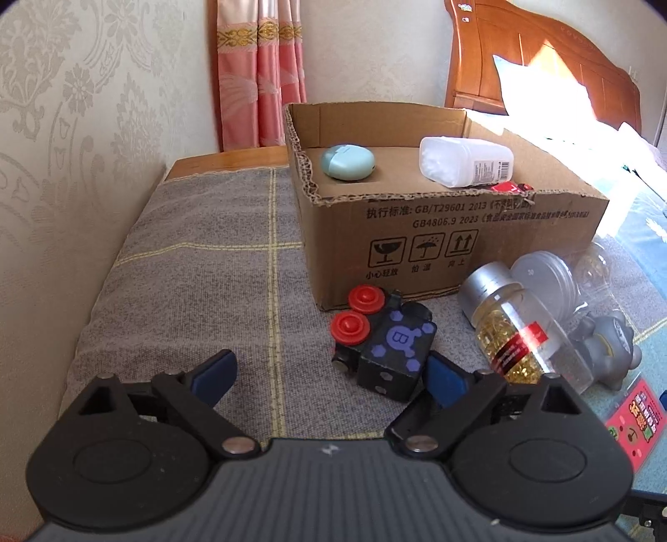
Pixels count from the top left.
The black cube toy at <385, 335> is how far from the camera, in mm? Around 140 mm
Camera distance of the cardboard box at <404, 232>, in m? Around 0.157 m
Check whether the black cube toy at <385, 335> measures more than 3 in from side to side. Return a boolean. False
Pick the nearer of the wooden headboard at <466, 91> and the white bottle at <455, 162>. The white bottle
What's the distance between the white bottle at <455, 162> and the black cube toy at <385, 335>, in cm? Around 19.7 cm
